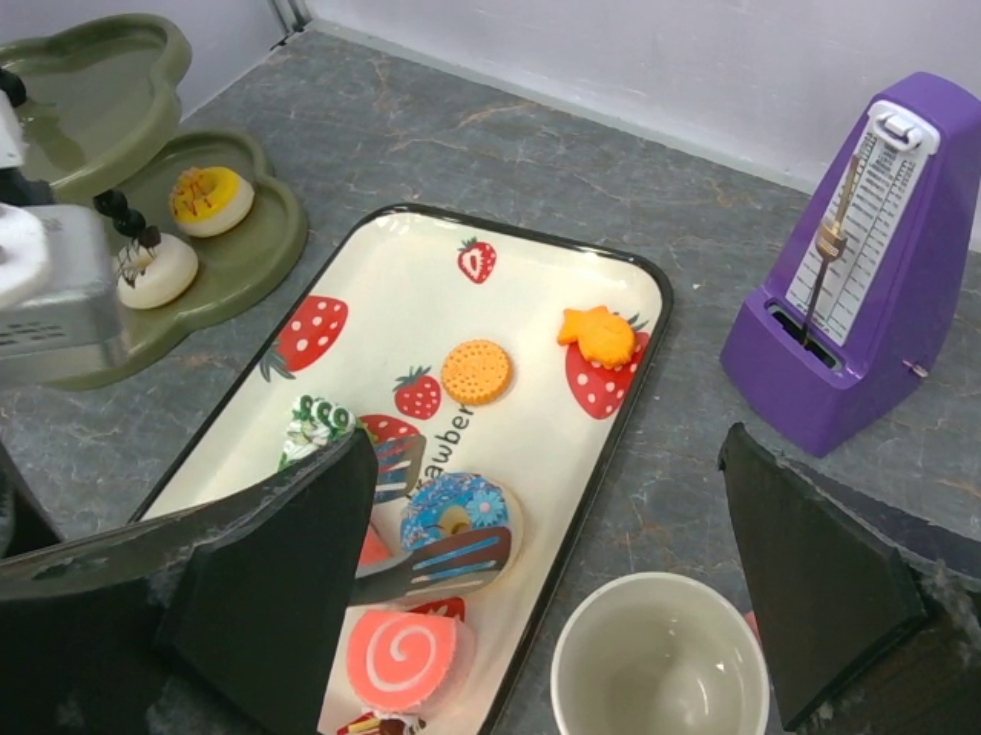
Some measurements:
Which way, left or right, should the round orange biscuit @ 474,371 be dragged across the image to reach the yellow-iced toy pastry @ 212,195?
left
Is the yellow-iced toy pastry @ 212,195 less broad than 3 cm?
no
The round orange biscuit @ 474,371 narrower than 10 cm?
yes
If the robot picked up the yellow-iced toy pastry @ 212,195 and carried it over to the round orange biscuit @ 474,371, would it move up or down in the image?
down
